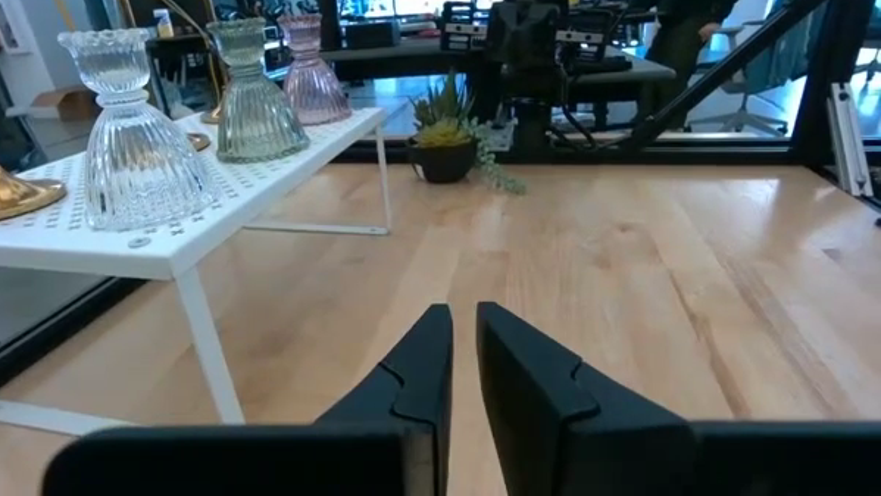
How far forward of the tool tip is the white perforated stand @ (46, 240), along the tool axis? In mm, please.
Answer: About 120 mm.
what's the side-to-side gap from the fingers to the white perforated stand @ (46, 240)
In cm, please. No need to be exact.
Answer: 19 cm left.
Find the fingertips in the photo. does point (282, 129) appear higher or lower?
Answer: Higher.
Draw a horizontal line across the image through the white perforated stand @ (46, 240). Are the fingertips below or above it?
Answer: Below.
